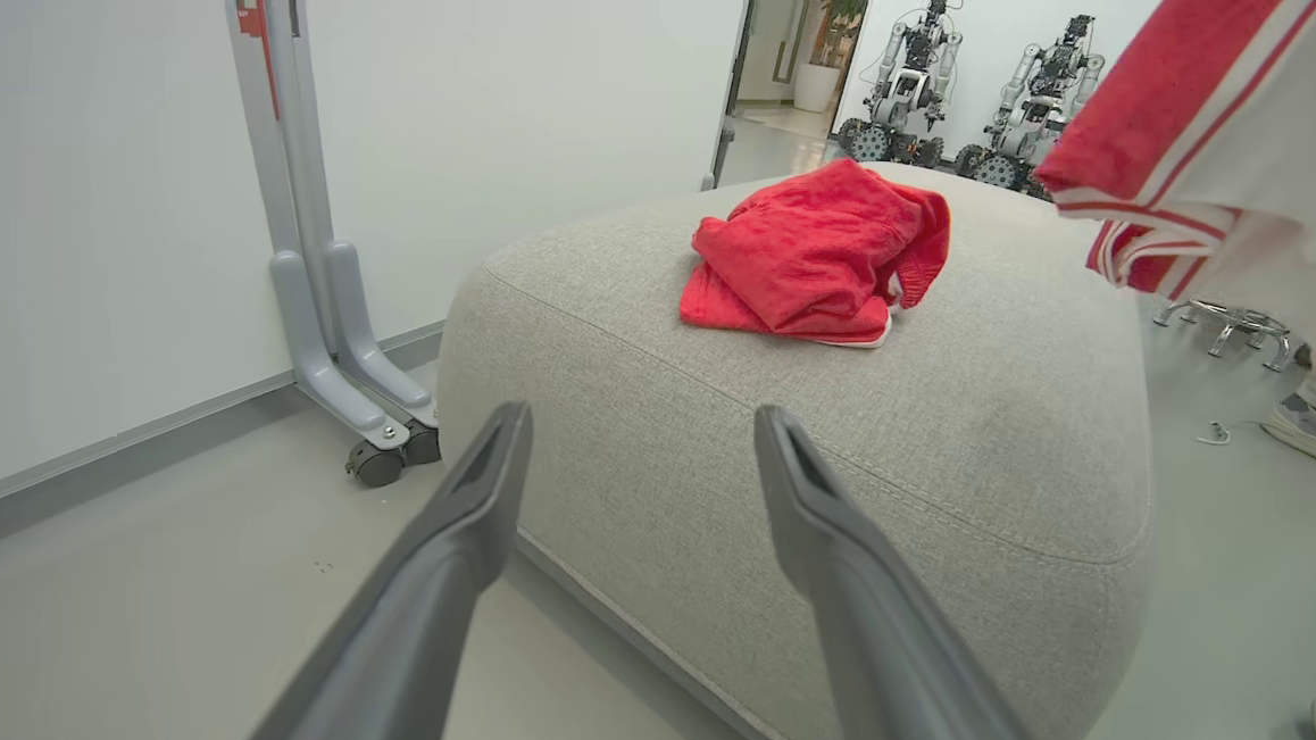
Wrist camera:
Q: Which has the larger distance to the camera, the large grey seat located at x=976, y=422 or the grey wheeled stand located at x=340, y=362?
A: The grey wheeled stand is more distant.
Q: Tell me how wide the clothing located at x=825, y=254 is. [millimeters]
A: Probably around 114 millimeters.
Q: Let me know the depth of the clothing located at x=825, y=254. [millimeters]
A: Around 344 millimeters.
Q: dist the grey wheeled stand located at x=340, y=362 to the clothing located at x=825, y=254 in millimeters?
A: Around 667 millimeters.
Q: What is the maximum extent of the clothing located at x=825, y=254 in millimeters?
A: 170 millimeters.
